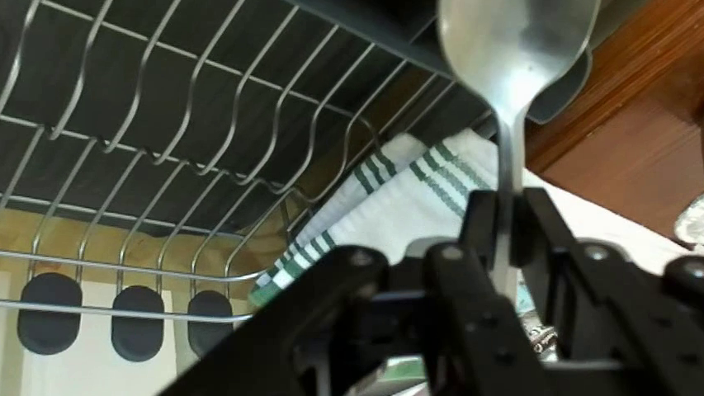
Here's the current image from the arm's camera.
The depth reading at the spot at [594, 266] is 0.12 metres.
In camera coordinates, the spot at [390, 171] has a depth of 0.41 metres.
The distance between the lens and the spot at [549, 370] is 0.09 metres.
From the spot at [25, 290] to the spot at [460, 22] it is 0.40 metres.
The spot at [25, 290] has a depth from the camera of 0.44 metres.
